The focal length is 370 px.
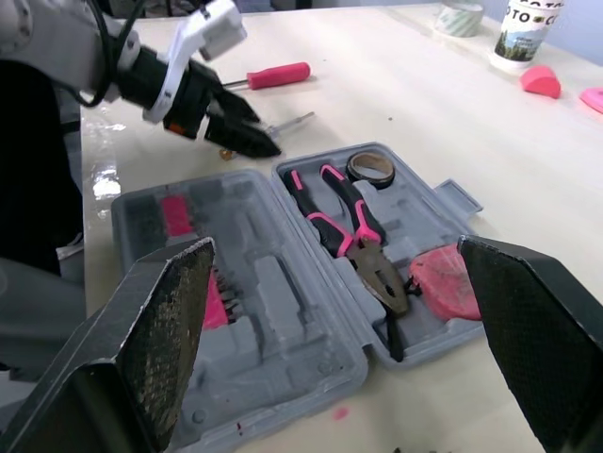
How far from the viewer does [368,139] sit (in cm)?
39.7

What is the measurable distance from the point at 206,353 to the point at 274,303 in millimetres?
49

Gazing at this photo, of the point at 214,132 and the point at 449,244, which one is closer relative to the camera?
the point at 449,244

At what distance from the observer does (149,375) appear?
6.1cm

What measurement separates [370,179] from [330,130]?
0.109 m

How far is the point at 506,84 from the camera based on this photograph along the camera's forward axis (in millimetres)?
551

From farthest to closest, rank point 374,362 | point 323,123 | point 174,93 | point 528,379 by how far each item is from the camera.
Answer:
1. point 323,123
2. point 174,93
3. point 374,362
4. point 528,379

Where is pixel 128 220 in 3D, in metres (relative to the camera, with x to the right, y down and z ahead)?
(-0.127, -0.004, 0.270)

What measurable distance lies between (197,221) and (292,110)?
21.2 centimetres

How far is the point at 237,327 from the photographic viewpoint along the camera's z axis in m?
0.214

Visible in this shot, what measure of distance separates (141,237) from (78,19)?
0.514 ft

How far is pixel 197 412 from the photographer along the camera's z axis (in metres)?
0.191

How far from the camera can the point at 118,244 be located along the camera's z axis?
0.248 m

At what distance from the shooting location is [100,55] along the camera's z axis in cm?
27.4

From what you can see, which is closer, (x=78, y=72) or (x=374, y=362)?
(x=374, y=362)

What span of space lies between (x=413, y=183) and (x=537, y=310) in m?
0.266

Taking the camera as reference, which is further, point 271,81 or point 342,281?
point 271,81

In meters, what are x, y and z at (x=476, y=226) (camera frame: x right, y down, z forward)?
(0.144, 0.001, 0.307)

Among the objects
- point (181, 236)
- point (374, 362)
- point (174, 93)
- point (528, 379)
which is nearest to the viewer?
point (528, 379)

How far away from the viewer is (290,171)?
1.062ft

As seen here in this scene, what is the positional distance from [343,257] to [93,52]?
0.235 meters

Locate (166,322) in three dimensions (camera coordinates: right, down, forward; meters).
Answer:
(-0.025, 0.018, 0.068)

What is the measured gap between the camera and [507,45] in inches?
22.56
